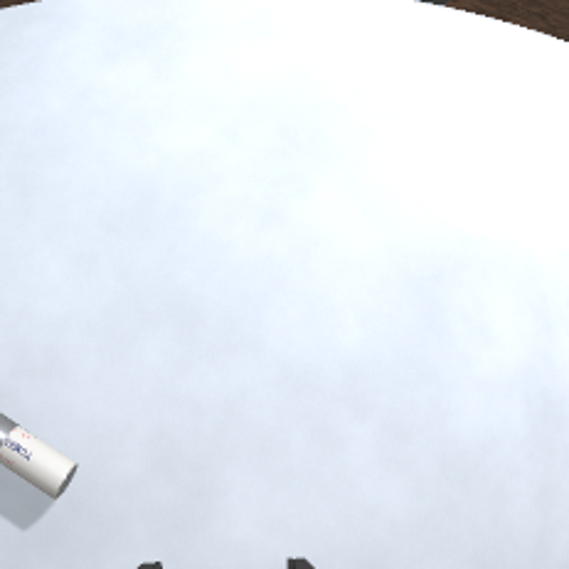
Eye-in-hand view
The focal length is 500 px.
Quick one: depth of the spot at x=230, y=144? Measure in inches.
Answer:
9.7
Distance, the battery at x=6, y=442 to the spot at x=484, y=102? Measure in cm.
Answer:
32.1
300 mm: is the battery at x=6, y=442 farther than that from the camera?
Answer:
no
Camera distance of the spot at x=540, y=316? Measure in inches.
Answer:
10.0
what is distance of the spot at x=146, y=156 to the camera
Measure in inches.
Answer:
9.3
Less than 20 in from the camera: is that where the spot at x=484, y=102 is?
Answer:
yes
